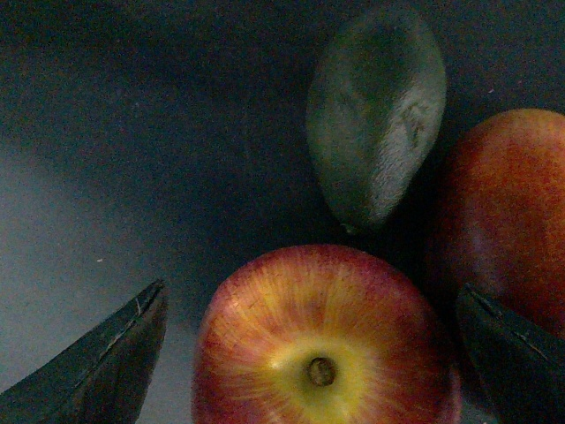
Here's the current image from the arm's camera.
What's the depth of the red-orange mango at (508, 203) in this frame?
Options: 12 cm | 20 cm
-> 12 cm
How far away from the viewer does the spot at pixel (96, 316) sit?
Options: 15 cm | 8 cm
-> 15 cm
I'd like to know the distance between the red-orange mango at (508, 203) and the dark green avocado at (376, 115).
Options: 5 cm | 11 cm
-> 5 cm
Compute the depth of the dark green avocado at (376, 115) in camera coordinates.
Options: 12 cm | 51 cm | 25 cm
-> 12 cm
